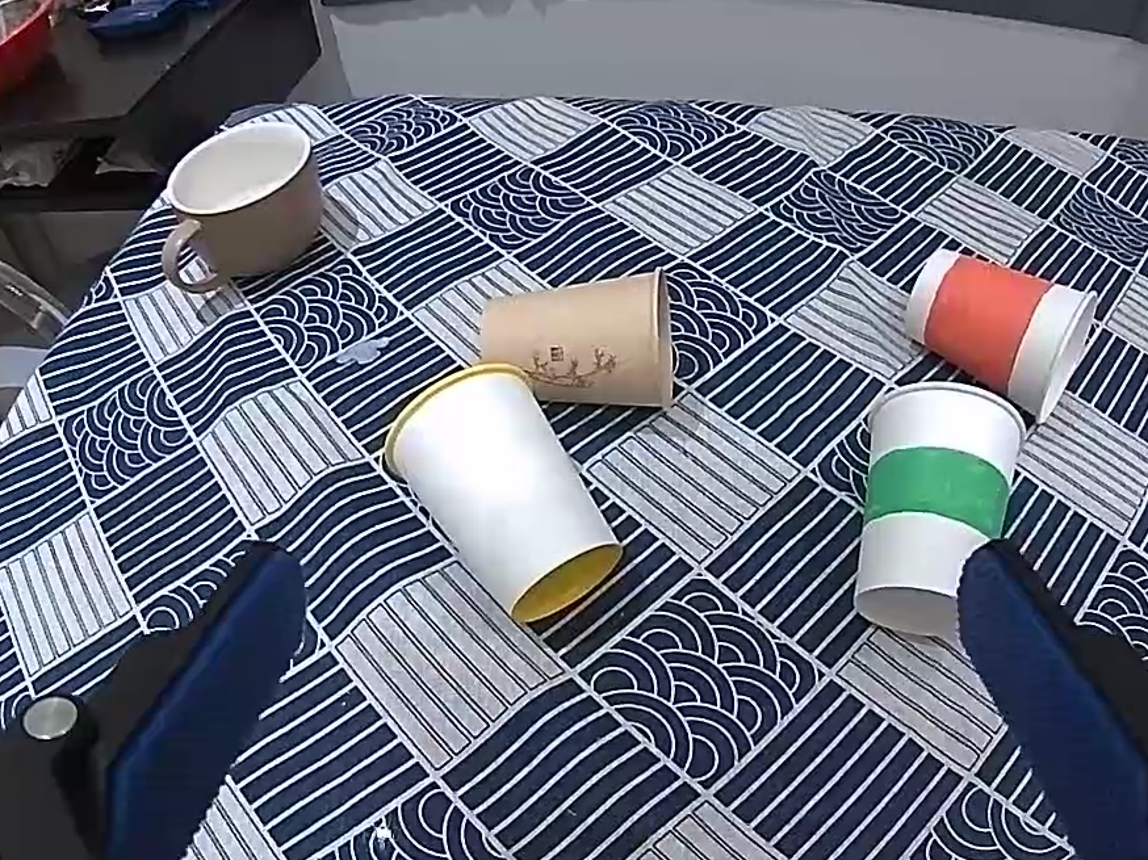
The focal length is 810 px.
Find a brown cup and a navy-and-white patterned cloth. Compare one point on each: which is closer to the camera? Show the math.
Brown cup: pixel (581, 340), depth ~ 36.9 cm
Navy-and-white patterned cloth: pixel (712, 809), depth ~ 26.2 cm
Comparison: 26.2 < 36.9
Closer to the camera: navy-and-white patterned cloth
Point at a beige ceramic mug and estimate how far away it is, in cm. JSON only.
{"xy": [252, 222], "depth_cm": 44.2}
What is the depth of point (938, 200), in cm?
53.2
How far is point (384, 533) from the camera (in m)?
0.346
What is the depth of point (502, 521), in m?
0.301
